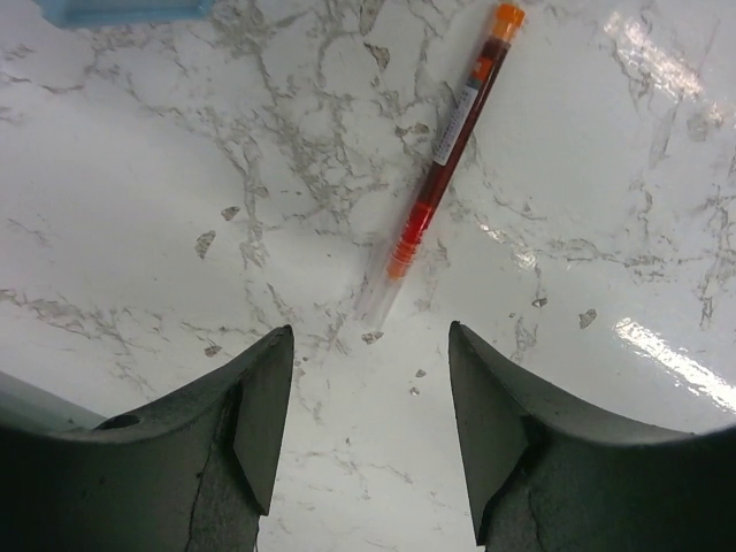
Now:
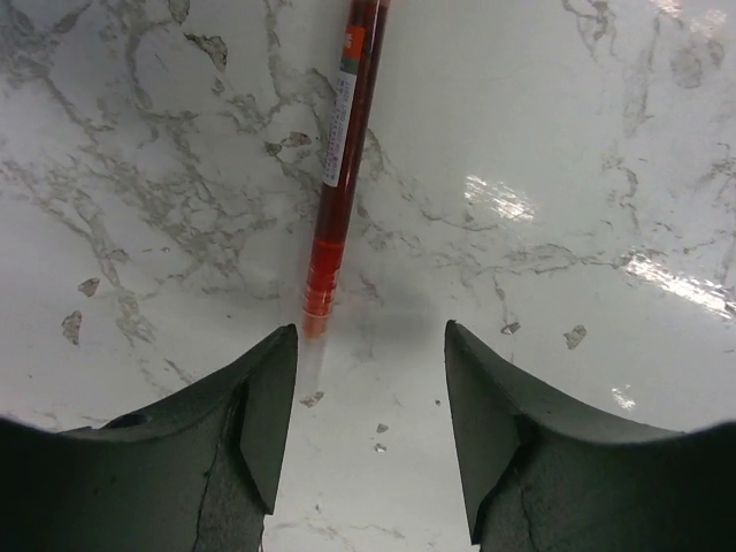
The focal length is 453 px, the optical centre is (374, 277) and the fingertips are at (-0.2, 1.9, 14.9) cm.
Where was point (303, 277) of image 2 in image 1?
[398, 231]
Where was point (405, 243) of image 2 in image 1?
[477, 219]
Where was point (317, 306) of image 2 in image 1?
[404, 254]
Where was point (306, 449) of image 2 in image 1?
[354, 382]
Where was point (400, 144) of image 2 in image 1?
[491, 144]
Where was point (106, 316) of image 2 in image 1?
[234, 239]
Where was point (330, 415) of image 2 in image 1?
[383, 354]
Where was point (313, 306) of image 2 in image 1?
[401, 254]
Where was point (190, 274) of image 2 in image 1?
[310, 216]
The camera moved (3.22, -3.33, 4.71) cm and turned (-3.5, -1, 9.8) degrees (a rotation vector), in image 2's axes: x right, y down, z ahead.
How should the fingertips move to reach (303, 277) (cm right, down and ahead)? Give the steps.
Same point in image 1: (398, 231)
Lens distortion: small
With the camera's turn undone = (398, 231) rotated by (3.5, 1, -9.8) degrees = (395, 199)
Parallax in x = 395 - 303 = 92 px
Pixels from centre = 395 - 374 = 21 px
Depth = (focal length * move right - pixels from centre * move ahead) / parallax = (453 * 3.22 - 21 * 4.71) / 92 = (1458.66 - 98.91) / 92 = 1359.75 / 92 = 14.8 cm
Right of the camera = (x - centre x) * depth / focal length = (303 - 374) * 14.8 / 453 = -2.3 cm
Down from the camera = (y - centre y) * depth / focal length = (277 - 277) * 14.8 / 453 = 0.0 cm
From the fingertips = (right, down, depth) - fingertips = (-2.3, 0.0, 14.8) - (-0.2, 1.9, 14.9) = (-2.1, -1.9, -0.1) cm
If I closed now, would that point be between the fingertips? maybe
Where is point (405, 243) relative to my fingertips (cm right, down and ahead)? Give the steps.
Same point in image 1: (477, 219)
Lens distortion: small
With the camera's turn undone = (477, 219) rotated by (3.5, 1, -9.8) degrees = (473, 173)
Parallax in y = 173 - 243 = -70 px
Pixels from centre = 173 - 277 = -104 px
Depth = (focal length * move down - pixels from centre * move ahead) / parallax = (453 * (-3.33) - (-104) * 4.71) / (-70) = (-1508.49 - (-489.84)) / (-70) = -1018.65 / (-70) = 14.6 cm
Right of the camera = (x - centre x) * depth / focal length = (405 - 374) * 14.6 / 453 = 1.0 cm
Down from the camera = (y - centre y) * depth / focal length = (243 - 277) * 14.6 / 453 = -1.1 cm
From the fingertips = (right, down, depth) - fingertips = (1.0, -1.1, 14.6) - (-0.2, 1.9, 14.9) = (1.2, -3.0, -0.3) cm
If I closed now, would that point be between the fingertips? no
